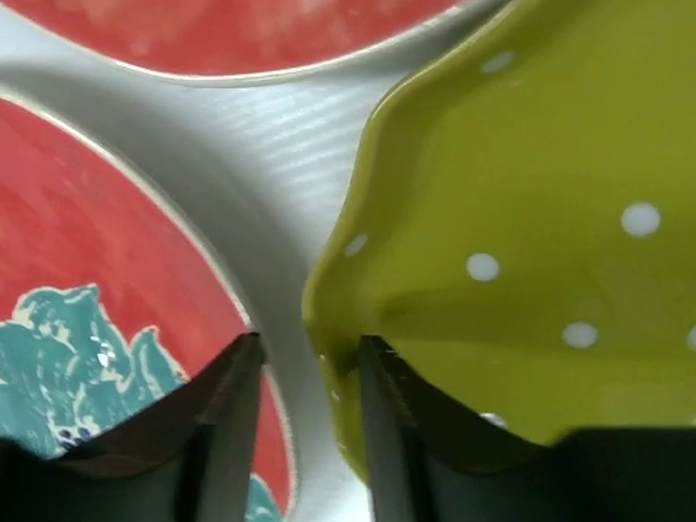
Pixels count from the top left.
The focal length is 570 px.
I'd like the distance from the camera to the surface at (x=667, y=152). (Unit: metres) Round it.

roughly 0.11 m

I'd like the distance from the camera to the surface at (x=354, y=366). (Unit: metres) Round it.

roughly 0.15 m

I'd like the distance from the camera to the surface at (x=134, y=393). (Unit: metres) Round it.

roughly 0.19 m

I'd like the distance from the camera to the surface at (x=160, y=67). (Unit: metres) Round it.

roughly 0.12 m

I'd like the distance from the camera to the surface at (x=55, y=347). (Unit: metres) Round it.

roughly 0.20 m

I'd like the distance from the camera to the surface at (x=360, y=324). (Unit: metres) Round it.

roughly 0.15 m

